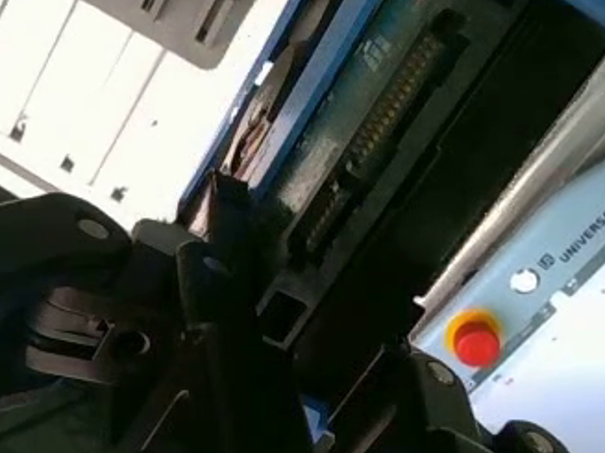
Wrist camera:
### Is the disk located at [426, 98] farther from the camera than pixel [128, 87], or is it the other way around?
pixel [128, 87]

